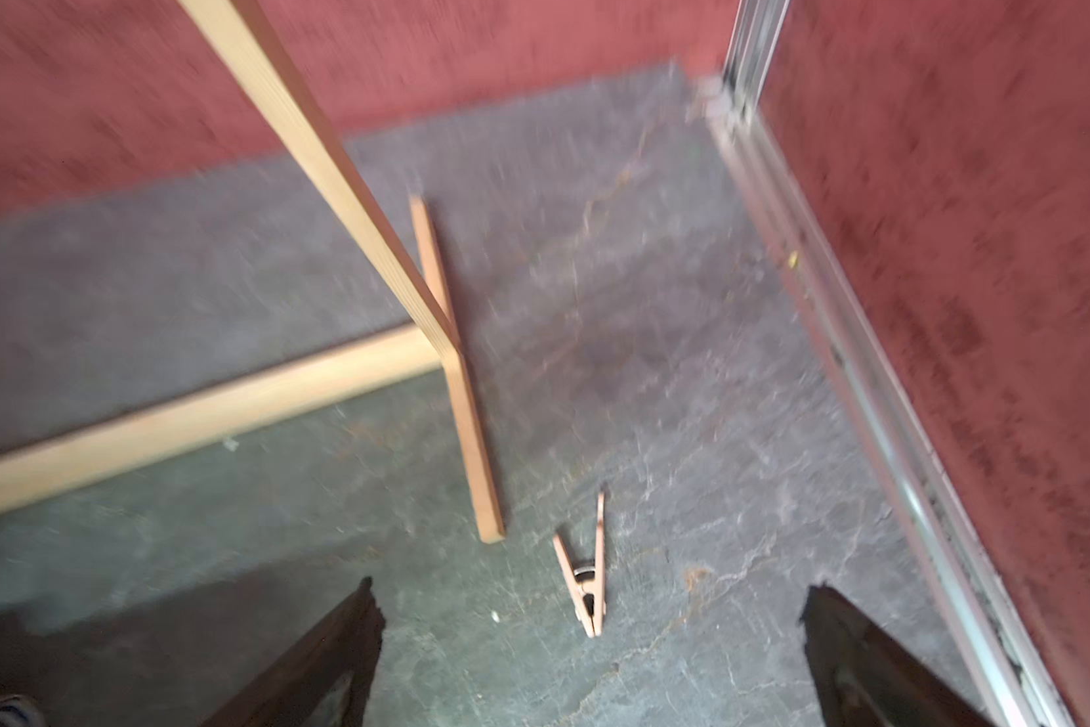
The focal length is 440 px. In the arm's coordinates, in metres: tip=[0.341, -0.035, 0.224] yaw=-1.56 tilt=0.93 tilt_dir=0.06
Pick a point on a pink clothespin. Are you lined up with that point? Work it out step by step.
Pink clothespin: at (589, 578)
Spot straight below the gripper: (610, 607)
Offset right in the image ≈ -0.013 m
Offset up in the image ≈ 0.015 m
Image right, in the arm's axes = (cos(yaw), sin(yaw)) = (cos(-1.56), sin(-1.56)) = (0.011, -1.000)
Image up, in the arm's axes = (-sin(yaw), cos(yaw)) = (1.000, 0.011)
Move = offset right × image right + offset up × image up = -0.013 × (0.011, -1.000) + 0.015 × (1.000, 0.011) = (0.015, 0.013) m
Target = tip + move = (0.341, -0.035) + (0.015, 0.013) = (0.356, -0.022) m
Length of the move = √(0.015² + 0.013²) = 0.01985 m
Lined up (within 0.02 m)? 0.01985 < 0.02, so yes
